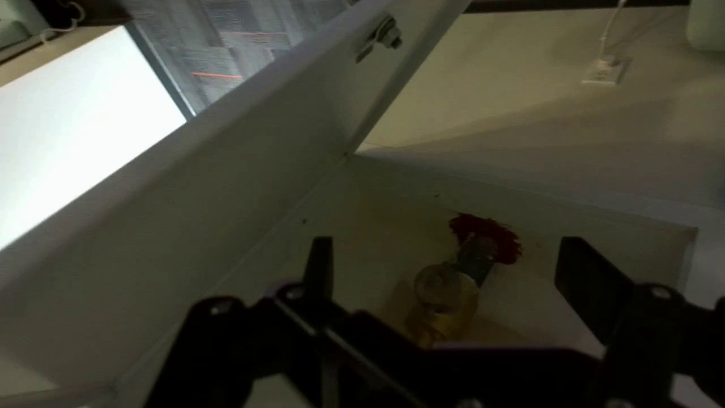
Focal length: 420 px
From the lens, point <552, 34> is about one thousand thirty-four millimetres away.
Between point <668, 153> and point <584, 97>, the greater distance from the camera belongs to point <584, 97>.
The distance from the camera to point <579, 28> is one thousand twenty millimetres.
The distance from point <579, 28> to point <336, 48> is one thousand nineteen millimetres.
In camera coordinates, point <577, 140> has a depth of seven hundred seventy-six millimetres.
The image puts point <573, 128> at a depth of seven hundred ninety-nine millimetres.
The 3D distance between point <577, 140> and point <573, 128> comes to thirty-six millimetres.
